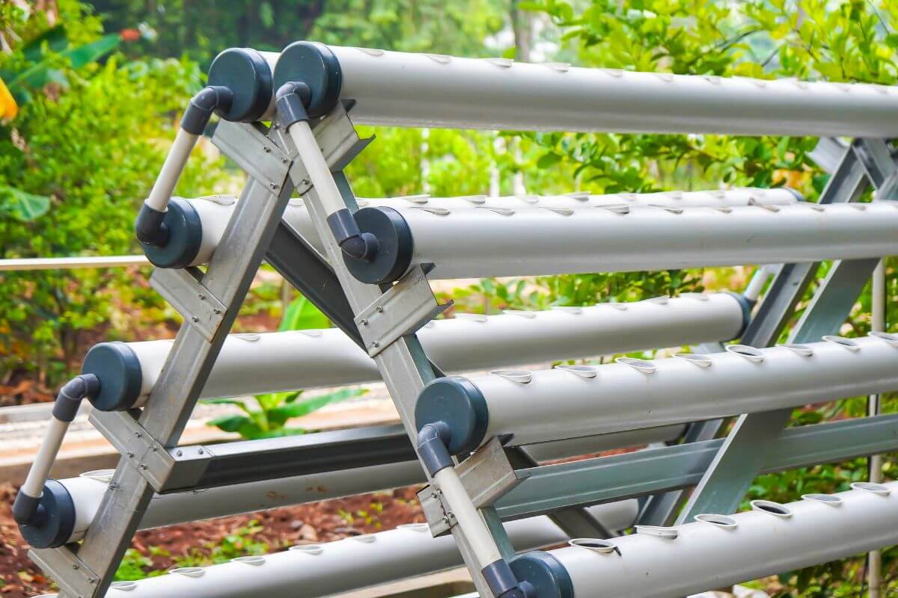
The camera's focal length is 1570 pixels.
Need the closer of the surface at [734, 381] and the black plastic connector located at [435, 446] to the camera.
Answer: The black plastic connector located at [435, 446].
Tell me the distance from the camera to the black rubber cap located at [454, 412].
Answer: 1.93 meters.
The surface at [162, 412] is how far from the camera?
Answer: 2.34 meters.
Estimate the distance from the camera to the surface at [341, 128].
Answer: 2.08 meters.
Estimate the distance from the camera to the surface at [289, 254].
Answer: 2.31 meters.
